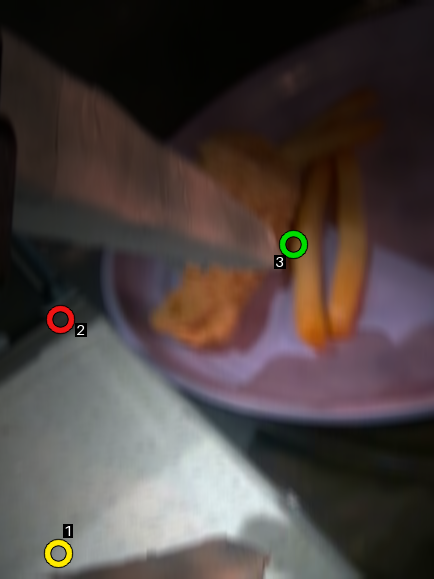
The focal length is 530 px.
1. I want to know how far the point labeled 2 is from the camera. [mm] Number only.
296
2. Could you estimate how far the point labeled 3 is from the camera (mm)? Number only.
180
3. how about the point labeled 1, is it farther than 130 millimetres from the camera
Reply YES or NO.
YES.
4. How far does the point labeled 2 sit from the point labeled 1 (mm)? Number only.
133
